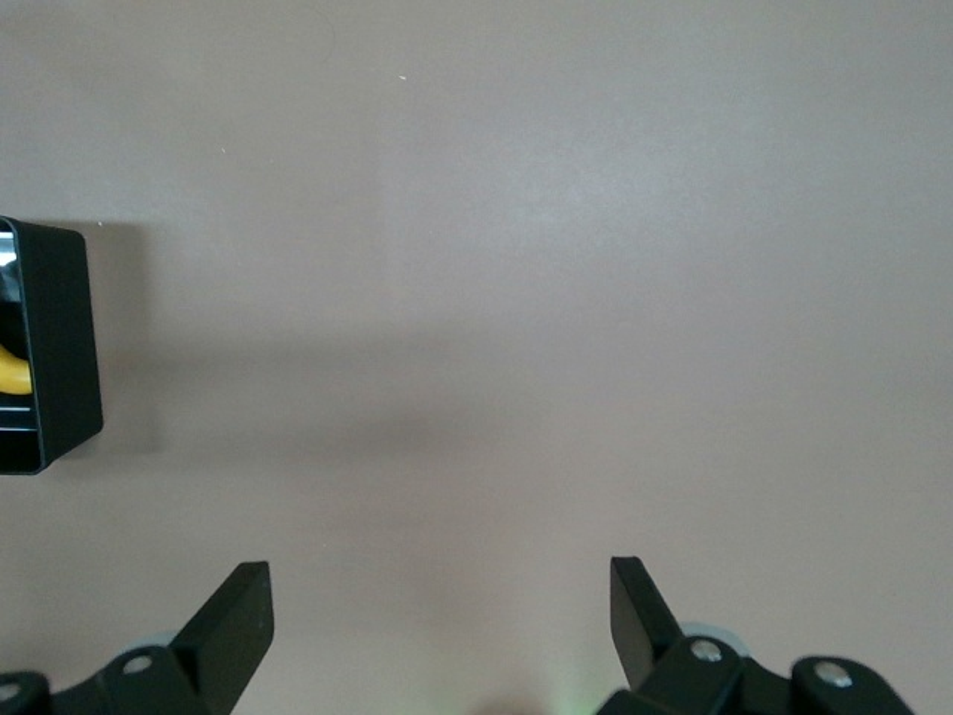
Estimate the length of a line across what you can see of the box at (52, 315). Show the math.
Physical size ≈ 22.9 cm
Endpoints: (52, 227), (52, 464)
Apparent size = 464 - 227 = 237 px
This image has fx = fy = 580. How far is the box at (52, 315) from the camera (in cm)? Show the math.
Distance from the camera = focal length · physical size / apparent size = 580 · 22.9 / 237 = 56.0 cm
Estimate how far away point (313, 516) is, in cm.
65.9
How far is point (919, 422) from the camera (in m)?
0.622
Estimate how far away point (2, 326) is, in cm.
61.1
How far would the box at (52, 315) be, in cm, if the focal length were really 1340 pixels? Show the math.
Distance from the camera = focal length · physical size / apparent size = 1340 · 22.9 / 237 = 129.5 cm
